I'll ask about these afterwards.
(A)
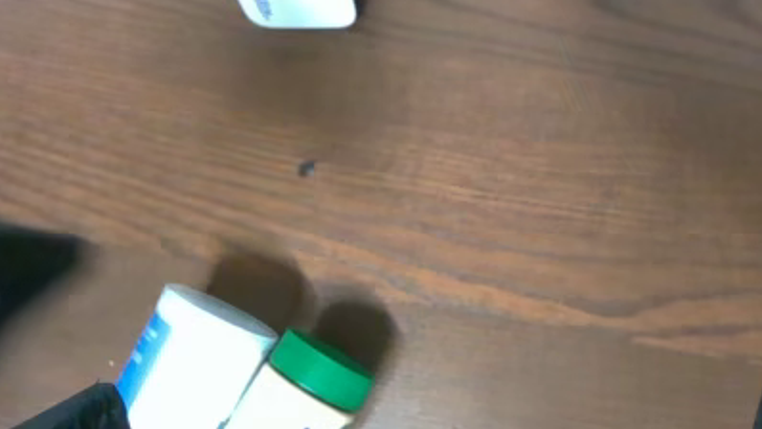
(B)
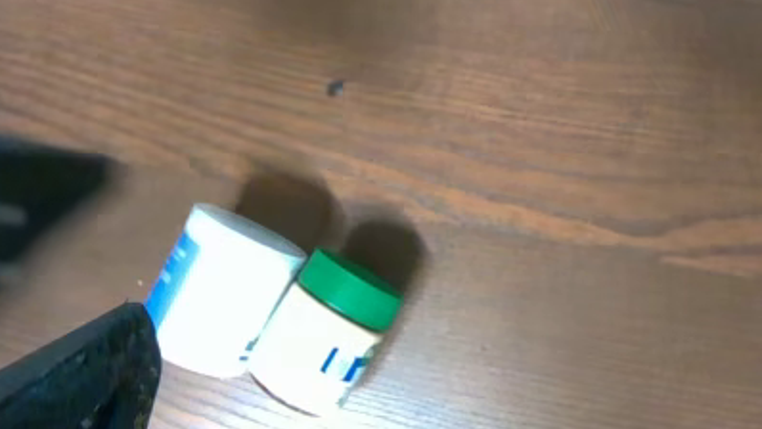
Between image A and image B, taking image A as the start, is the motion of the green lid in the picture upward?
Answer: yes
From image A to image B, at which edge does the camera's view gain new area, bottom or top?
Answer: bottom
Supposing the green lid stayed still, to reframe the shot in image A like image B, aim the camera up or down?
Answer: down
